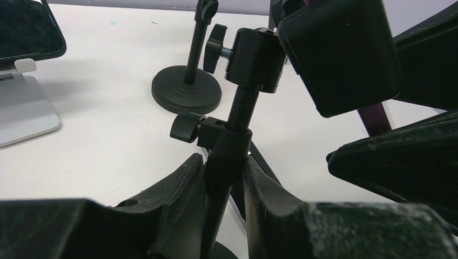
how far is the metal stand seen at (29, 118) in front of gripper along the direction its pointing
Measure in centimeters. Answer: About 9.9 centimeters
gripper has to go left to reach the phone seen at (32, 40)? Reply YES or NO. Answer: YES
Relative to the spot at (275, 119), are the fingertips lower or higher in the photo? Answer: Lower
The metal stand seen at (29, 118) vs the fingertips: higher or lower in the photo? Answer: Higher
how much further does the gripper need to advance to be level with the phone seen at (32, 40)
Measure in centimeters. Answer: About 14.0 centimeters
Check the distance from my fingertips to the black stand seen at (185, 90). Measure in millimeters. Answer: About 239 millimeters
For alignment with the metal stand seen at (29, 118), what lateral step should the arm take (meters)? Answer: Left by 0.235 meters
